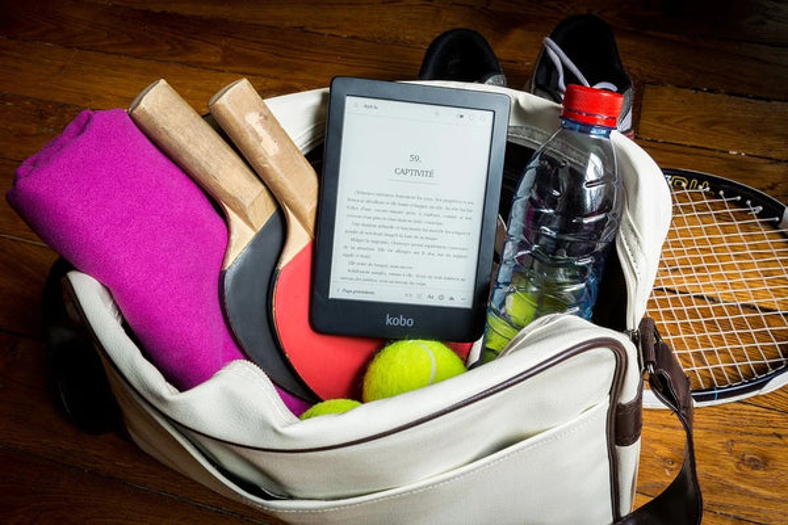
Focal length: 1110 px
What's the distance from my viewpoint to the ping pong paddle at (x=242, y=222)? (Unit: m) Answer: 0.718
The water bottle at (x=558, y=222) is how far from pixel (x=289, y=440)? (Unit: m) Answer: 0.280
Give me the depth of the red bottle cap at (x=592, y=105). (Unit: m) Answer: 0.646
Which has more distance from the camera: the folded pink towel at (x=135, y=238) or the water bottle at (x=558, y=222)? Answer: water bottle
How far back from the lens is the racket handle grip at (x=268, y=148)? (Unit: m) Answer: 0.697
